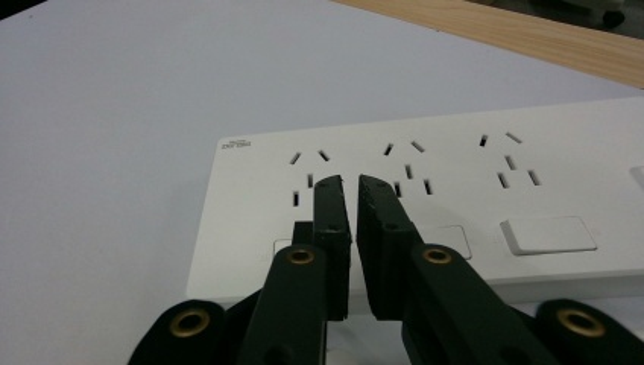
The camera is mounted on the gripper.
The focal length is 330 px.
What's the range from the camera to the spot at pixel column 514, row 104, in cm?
19.8 cm

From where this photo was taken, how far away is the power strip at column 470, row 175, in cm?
14.1 cm

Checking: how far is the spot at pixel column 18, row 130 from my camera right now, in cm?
23.7 cm

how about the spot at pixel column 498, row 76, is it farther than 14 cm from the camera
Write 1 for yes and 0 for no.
1

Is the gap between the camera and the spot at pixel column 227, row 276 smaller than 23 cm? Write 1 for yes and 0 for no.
1

